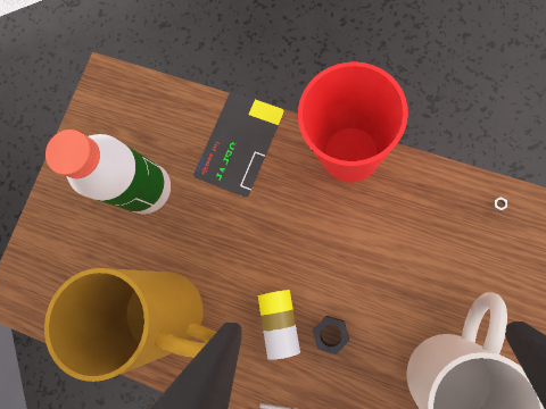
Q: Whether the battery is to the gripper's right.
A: No
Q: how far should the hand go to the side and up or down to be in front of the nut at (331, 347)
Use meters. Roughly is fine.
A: 0.01 m left; 0.12 m down
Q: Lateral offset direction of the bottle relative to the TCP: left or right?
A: Left
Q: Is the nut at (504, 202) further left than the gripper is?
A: No
